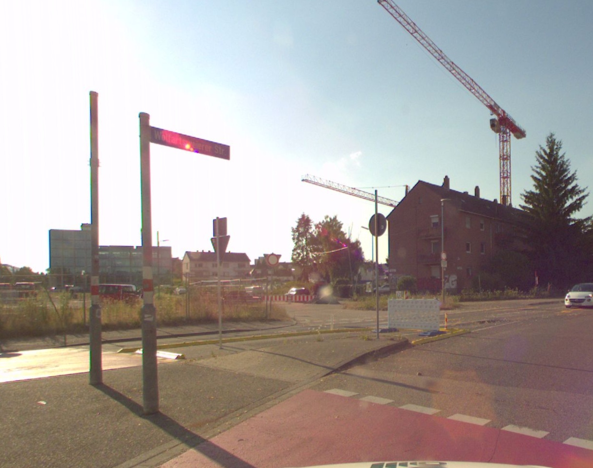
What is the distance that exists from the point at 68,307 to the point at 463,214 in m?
40.7

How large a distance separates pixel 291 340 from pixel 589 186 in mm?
49345

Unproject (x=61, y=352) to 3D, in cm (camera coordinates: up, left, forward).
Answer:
(-292, 550, 1286)

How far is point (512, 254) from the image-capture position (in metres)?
47.9

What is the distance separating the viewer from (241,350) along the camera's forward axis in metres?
10.6

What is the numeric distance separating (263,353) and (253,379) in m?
2.24

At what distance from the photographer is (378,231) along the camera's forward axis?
39.0 feet

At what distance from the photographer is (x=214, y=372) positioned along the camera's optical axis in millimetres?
8650

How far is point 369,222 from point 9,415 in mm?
8257

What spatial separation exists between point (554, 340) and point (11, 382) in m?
11.3

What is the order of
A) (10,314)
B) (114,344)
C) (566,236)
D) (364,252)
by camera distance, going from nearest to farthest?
(114,344)
(10,314)
(566,236)
(364,252)

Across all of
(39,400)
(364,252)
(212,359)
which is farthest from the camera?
(364,252)

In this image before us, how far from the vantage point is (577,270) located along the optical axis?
46.5 meters

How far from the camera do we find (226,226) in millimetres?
12393

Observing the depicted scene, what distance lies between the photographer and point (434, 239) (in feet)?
165

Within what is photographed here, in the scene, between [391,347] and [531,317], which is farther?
[531,317]

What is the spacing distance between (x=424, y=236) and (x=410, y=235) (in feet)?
9.52

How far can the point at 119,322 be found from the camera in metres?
18.4

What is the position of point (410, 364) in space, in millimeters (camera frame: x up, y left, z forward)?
(-2368, -2140, 8317)

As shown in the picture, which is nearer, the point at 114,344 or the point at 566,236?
the point at 114,344

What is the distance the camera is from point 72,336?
16.4m

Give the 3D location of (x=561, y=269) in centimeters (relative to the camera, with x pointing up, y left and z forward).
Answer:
(-357, -2936, 4703)

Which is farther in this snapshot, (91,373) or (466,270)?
(466,270)
